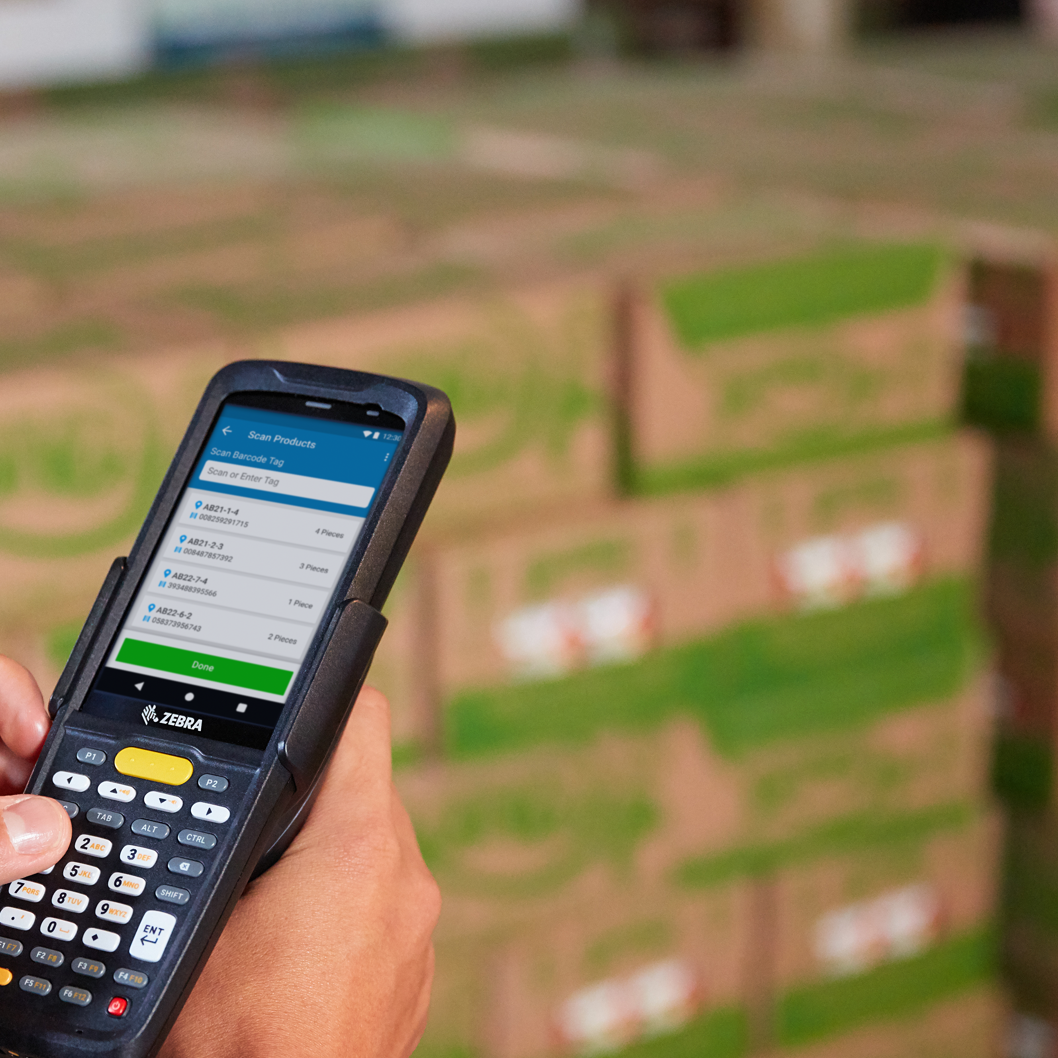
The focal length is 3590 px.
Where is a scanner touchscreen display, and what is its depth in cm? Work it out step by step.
Position in the image: (245, 568)
Edge pixels: (157, 728), (341, 403)
Size in the image = √((341 - 157)² + (728 - 403)²) = 373 px
Physical size ≈ 9.7 cm
Depth = focal length · physical size / size in the image = 3590 · 9.7 / 373 = 93.4 cm
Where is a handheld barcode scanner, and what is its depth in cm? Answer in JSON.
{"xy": [205, 707], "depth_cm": 91.6}
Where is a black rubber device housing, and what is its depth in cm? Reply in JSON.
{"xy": [248, 776], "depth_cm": 89.3}
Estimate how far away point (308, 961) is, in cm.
86.3
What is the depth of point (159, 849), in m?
0.892
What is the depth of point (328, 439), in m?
0.943
